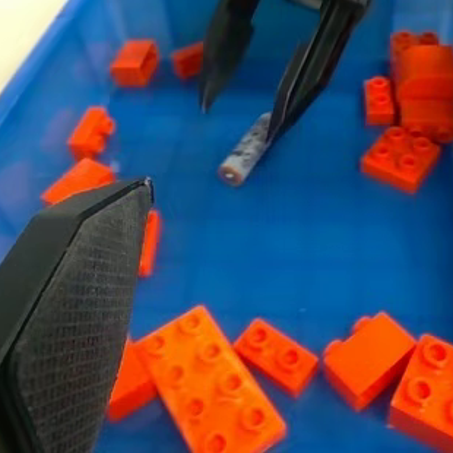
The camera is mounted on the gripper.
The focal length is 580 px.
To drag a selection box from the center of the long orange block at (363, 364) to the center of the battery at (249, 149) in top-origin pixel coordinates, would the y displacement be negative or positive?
negative
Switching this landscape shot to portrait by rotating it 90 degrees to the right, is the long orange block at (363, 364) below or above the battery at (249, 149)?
below
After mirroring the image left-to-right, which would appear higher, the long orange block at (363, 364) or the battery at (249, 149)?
the battery
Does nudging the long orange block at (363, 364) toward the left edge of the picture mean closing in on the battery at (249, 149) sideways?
yes
